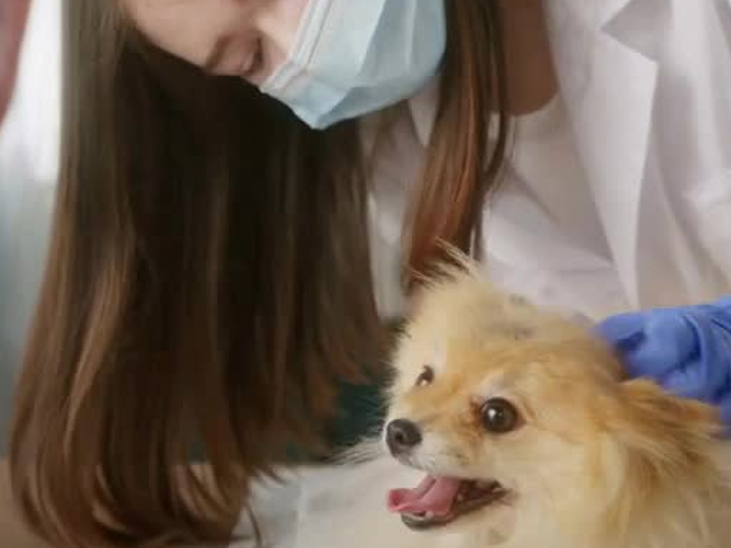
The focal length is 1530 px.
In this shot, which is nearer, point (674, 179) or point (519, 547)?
point (519, 547)

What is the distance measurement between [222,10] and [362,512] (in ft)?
1.45

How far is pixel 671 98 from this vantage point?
4.69 ft

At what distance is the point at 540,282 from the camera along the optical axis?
5.10ft

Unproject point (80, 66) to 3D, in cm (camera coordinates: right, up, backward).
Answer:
(-26, 19, -141)

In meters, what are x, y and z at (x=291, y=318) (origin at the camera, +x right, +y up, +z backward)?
(-0.07, -0.04, -1.50)

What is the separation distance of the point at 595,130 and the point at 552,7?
0.13 m

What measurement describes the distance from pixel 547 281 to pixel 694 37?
303mm

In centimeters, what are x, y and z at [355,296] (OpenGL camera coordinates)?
(-1, -2, -154)

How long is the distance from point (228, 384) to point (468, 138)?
0.33m

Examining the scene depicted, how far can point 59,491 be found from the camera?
51.2 inches

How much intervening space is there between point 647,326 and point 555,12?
0.53 m

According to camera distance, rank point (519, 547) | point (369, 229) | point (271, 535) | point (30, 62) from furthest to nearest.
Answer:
point (30, 62)
point (369, 229)
point (271, 535)
point (519, 547)

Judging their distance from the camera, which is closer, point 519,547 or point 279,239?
point 519,547

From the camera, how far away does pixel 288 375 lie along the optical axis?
4.90 ft

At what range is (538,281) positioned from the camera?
5.10 ft

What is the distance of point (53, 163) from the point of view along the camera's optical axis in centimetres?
313

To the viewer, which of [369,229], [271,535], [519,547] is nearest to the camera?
[519,547]

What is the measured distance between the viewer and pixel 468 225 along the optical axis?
4.50 ft

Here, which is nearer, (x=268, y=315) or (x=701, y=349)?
(x=701, y=349)

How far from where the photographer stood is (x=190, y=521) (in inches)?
51.8

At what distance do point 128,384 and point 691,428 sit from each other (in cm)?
63

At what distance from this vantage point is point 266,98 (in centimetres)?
153
